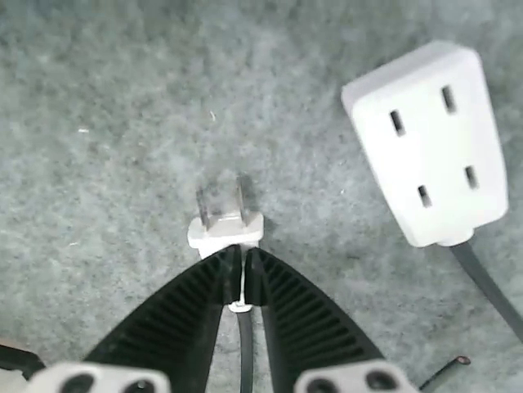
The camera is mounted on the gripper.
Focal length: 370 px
how far away is the white outlet socket seen at (425, 143) from the camera in this shot

89 mm

Give the 3D distance separating the white outlet socket seen at (425, 143) and the two-prong plug seen at (225, 223).

65 mm

